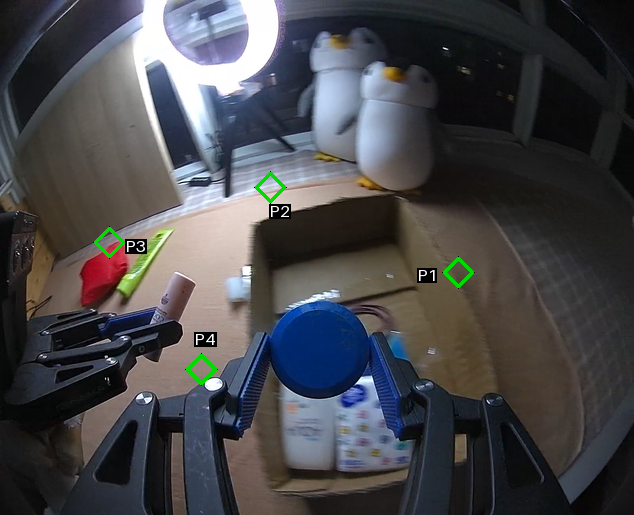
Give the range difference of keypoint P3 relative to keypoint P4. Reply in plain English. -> The gap is 19.9 cm.
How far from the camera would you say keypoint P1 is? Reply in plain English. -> Approximately 26.4 cm.
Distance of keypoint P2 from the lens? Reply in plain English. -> Close to 42.8 cm.
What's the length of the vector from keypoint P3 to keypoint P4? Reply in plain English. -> About 46.8 cm apart.
